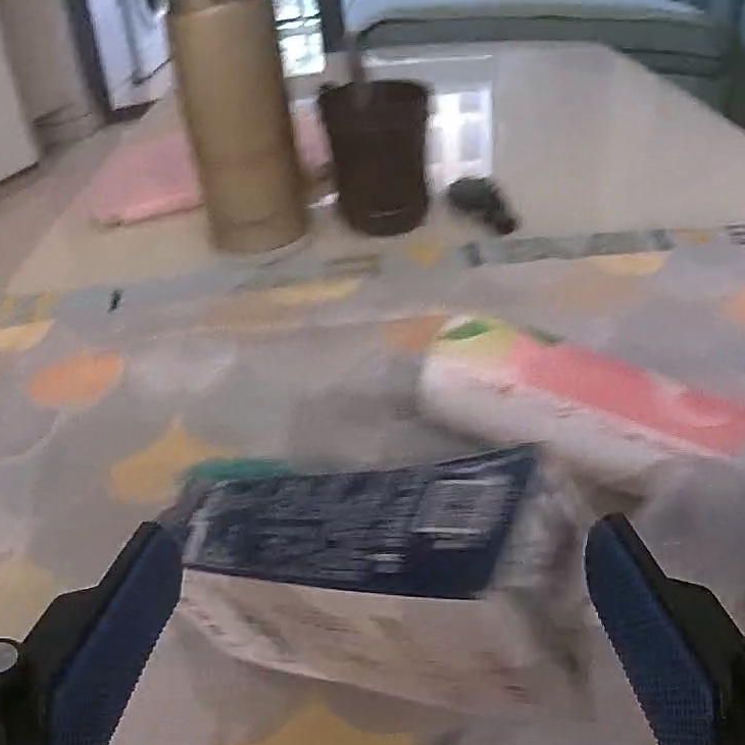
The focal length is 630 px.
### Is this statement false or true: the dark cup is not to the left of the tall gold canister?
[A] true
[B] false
[A]

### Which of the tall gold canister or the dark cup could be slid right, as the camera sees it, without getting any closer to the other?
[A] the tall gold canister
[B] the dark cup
[B]

